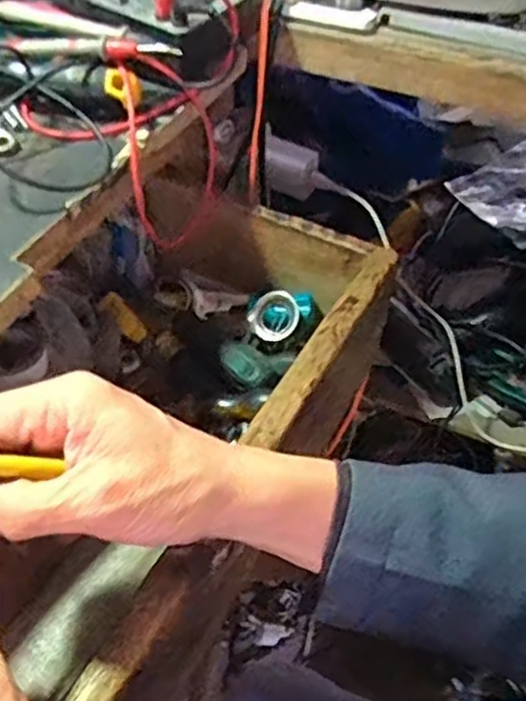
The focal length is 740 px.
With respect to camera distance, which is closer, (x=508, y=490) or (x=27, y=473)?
(x=27, y=473)

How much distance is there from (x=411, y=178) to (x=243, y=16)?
15.40 inches

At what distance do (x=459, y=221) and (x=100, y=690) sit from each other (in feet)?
2.31

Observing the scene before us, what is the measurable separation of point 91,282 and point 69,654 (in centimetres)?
30.8

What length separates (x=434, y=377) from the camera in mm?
797

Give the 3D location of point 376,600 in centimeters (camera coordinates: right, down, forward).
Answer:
(5.6, 12.3, 35.5)

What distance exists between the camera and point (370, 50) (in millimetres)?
547

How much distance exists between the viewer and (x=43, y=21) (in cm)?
47.3

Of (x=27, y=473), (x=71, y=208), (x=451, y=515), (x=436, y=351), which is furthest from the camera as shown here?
(x=436, y=351)

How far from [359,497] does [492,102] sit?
0.33m

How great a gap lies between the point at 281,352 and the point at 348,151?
1.419 ft

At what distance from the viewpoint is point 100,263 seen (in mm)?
592

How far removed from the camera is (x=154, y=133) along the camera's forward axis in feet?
1.54

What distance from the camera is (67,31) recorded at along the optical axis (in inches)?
18.58

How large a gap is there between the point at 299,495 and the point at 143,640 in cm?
10.0

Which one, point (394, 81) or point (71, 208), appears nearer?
point (71, 208)

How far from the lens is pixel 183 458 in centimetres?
31.9

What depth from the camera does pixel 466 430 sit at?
0.79 metres

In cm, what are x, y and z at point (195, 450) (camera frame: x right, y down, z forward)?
(-3.0, 4.5, 32.6)

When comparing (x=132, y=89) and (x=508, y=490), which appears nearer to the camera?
(x=508, y=490)

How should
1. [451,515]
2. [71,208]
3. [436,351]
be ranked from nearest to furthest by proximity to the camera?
1. [451,515]
2. [71,208]
3. [436,351]

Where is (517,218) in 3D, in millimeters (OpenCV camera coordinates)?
(281, -144, 832)

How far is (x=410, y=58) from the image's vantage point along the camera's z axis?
54.2cm
